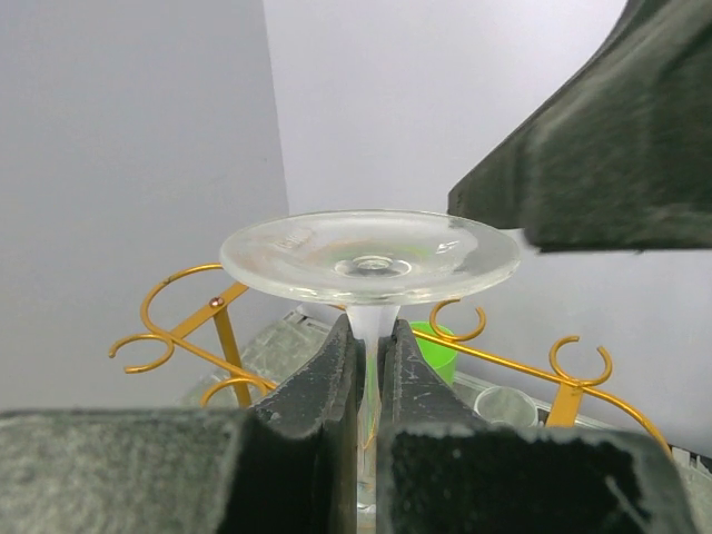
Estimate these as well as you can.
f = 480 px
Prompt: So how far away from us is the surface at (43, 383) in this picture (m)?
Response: Depth: 0.550 meters.

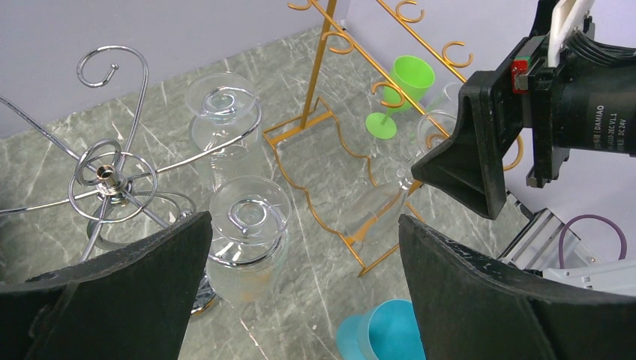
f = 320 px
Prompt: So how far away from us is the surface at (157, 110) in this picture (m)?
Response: Depth: 0.641 meters.

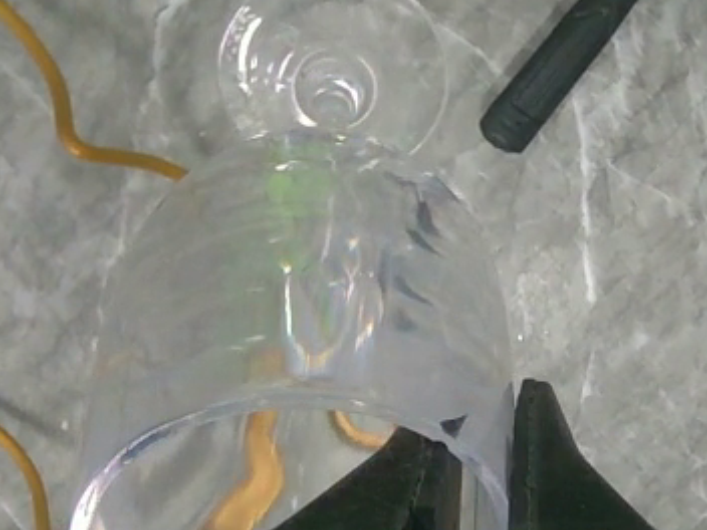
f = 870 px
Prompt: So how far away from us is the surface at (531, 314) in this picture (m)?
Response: Depth: 0.336 meters.

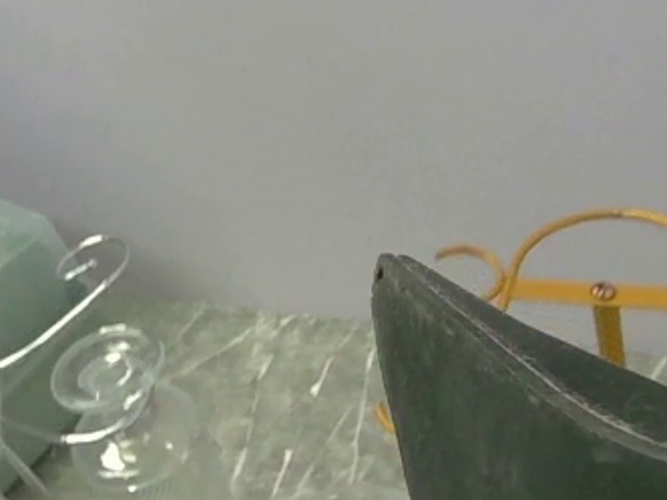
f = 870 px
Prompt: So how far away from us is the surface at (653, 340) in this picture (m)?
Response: Depth: 0.793 meters.

